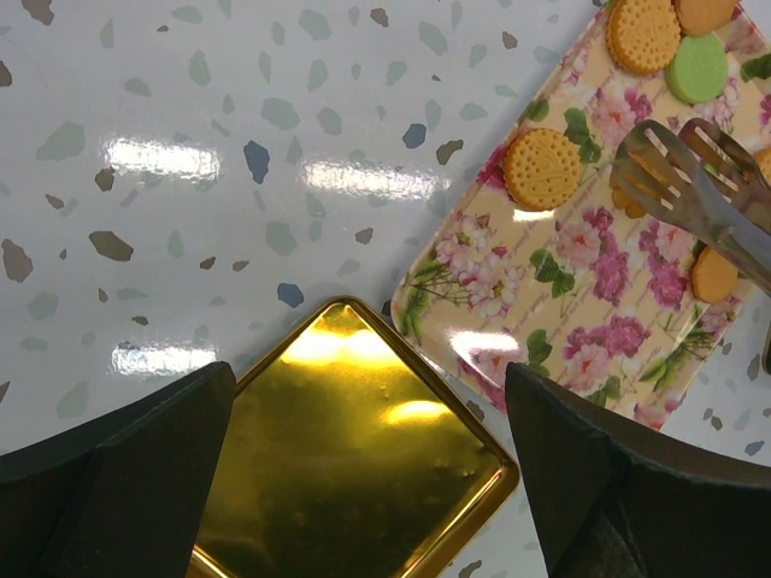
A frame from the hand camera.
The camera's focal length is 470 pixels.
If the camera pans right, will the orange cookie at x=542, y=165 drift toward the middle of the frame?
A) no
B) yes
B
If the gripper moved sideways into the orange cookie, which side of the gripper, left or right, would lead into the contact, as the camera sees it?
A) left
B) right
B
